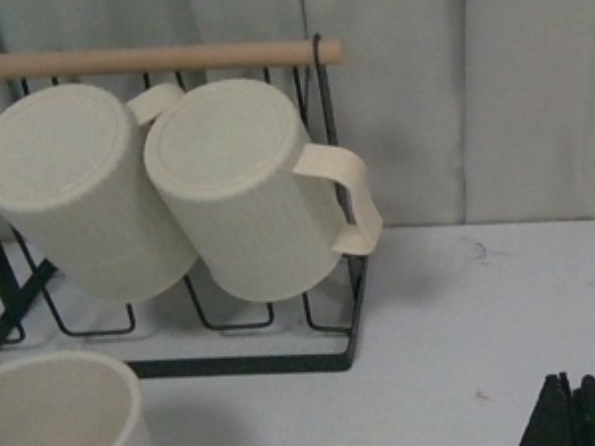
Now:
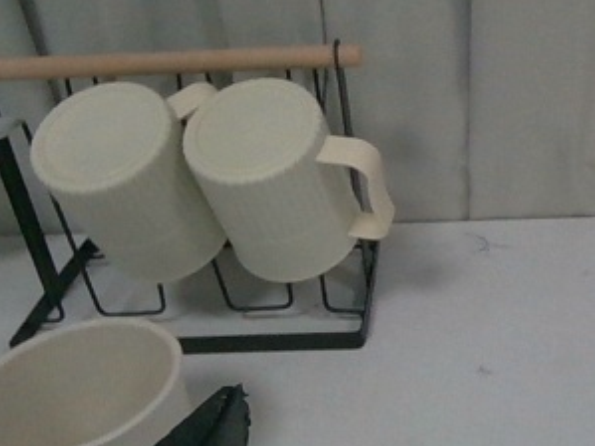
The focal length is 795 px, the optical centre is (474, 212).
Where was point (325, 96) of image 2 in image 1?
[306, 95]
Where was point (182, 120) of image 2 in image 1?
[143, 127]
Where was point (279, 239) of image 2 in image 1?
[254, 258]
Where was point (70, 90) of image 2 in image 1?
[25, 92]
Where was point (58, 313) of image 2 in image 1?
[18, 333]
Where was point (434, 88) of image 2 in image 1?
[426, 85]
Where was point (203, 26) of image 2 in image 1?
[173, 19]
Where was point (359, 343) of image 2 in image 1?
[345, 365]
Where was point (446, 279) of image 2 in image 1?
[441, 291]
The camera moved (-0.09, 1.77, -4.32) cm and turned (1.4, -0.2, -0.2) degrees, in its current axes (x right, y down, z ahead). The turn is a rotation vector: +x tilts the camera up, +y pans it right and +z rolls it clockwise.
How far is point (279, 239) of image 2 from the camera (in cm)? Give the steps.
Match in image 1: (254, 258)
Lens distortion: small
Corrected for the turn = (254, 258) rotated by (-1.4, 0.2, 0.2) degrees = (256, 277)
Disparity in y = 277 - 239 = 38 px
Pixels from centre = 277 - 212 = 65 px
Depth = (focal length · move down - pixels from centre · move ahead) / disparity = (795 · 1.77 - 65 · (-4.32)) / 38 = (1407.15 - (-280.8)) / 38 = 1687.95 / 38 = 44.4 cm
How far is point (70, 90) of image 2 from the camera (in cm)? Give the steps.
Match in image 1: (25, 92)
Lens distortion: small
Corrected for the turn = (25, 92) rotated by (-1.4, 0.2, 0.2) degrees = (31, 110)
Disparity in x = 31 - 70 = -39 px
Pixels from centre = 31 - 474 = -443 px
Depth = (focal length · move right - pixels from centre · move ahead) / disparity = (795 · (-0.09) - (-443) · (-4.32)) / (-39) = (-71.55 - 1913.76) / (-39) = -1985.31 / (-39) = 50.9 cm
